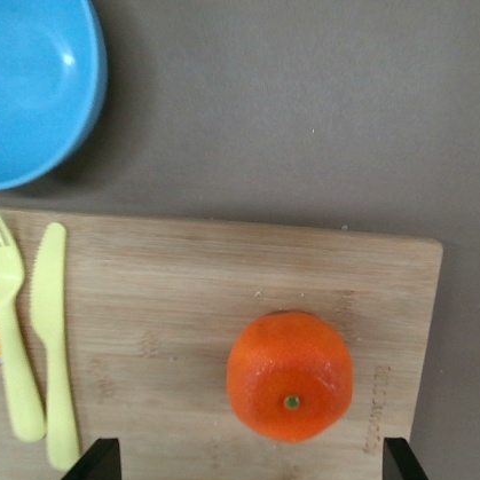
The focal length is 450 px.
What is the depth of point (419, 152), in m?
0.270
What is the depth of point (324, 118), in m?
0.265
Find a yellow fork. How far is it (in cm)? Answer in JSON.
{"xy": [12, 347], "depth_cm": 28.3}
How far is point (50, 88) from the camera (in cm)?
24.8
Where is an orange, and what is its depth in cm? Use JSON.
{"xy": [291, 376], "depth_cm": 23.2}
